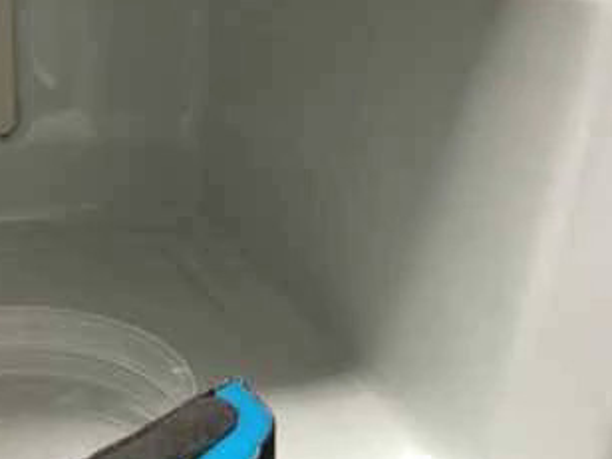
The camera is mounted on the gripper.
- Depth to pixel 177,58, please. (in millimeters) Digits only.
= 408
- 560 mm — is the point at 458,247 closer than that to the camera? (Y/N)
= Y
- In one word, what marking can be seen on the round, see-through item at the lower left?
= Rings
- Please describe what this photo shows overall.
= The photo looks into the corner of a smooth, pale grey compartment that resembles the inside of a microwave. A round, clear glass item sits on the floor at the lower left, and a blue and black gripper tip reaches in from the bottom. The right side is brightly lit, while the back corner is in shadow.
- Estimate the distance from the camera to pixel 489,358. (in millimeters) Digits only.
= 234
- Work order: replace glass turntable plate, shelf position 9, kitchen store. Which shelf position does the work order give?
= Shelf position 9
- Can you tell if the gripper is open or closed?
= No, only one gripper tip is clearly in view, so it can't be told.
- How far away does pixel 26,128 sit from the point where this was shot? (in millimeters) Digits only.
= 393
